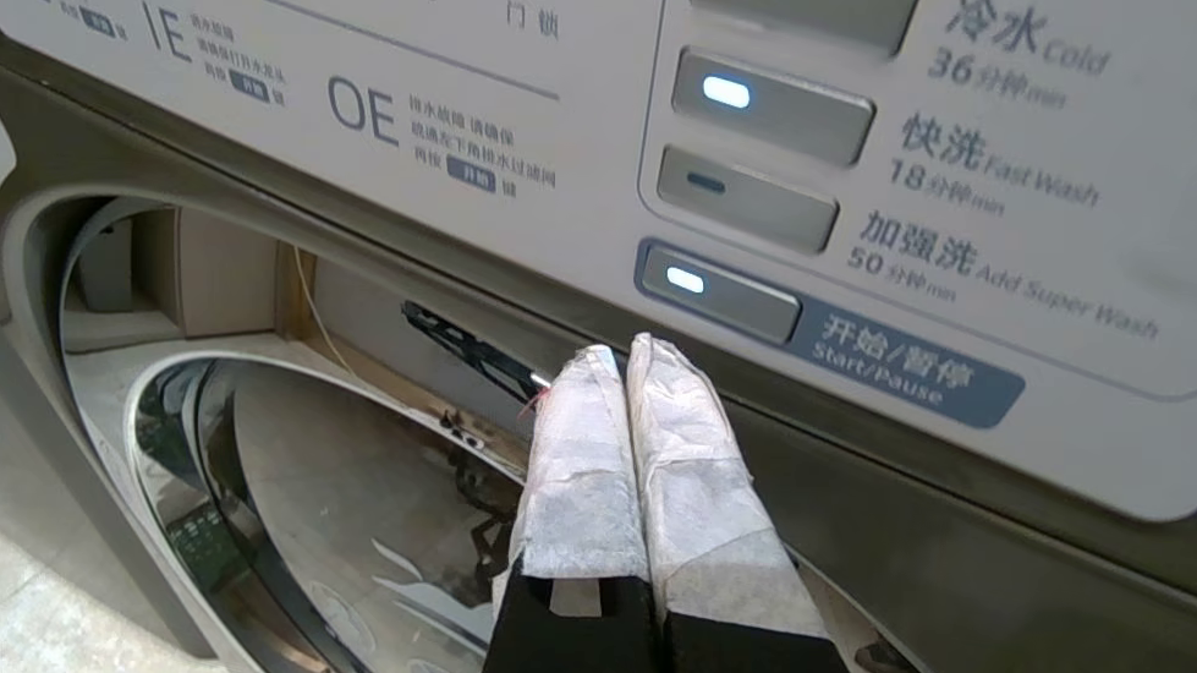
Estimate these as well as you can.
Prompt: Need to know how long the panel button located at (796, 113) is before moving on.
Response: 0.028 meters

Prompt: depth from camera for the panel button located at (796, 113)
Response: 0.112 meters

